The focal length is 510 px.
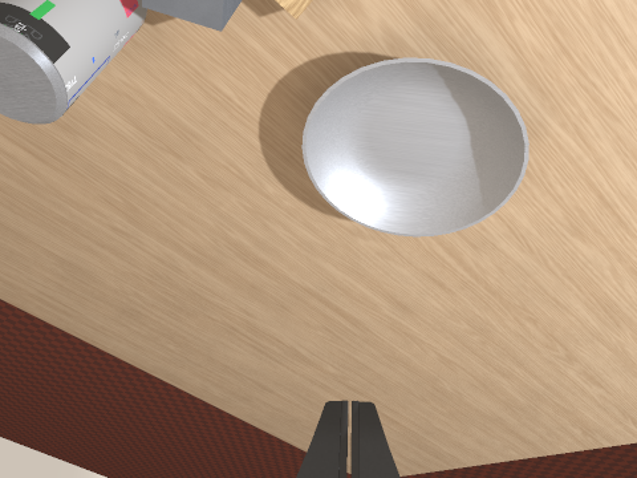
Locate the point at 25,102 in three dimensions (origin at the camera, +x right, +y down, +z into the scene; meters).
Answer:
(-0.171, -0.079, 0.306)

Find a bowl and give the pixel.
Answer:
(416,146)

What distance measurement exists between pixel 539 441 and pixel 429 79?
0.67 m

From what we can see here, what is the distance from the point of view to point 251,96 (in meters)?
0.42

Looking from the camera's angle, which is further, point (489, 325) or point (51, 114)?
point (489, 325)

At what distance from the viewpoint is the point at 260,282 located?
613 mm

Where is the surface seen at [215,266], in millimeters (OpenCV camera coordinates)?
(-120, 32, 606)

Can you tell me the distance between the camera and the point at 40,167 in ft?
1.75

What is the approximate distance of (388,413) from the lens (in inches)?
32.35

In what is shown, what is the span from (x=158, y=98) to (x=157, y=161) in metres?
0.07

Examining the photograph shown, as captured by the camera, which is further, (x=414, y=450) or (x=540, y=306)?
(x=414, y=450)

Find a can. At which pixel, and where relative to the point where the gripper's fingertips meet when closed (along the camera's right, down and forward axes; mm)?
[39,52], offset (-158, -142, 156)

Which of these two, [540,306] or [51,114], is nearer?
[51,114]

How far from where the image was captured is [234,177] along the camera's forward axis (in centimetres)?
49.2

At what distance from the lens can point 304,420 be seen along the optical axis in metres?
0.90

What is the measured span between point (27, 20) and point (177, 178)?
0.23m

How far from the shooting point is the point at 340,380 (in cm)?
76.5

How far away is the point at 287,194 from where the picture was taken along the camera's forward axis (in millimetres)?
495

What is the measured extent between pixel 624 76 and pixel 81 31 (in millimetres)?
353
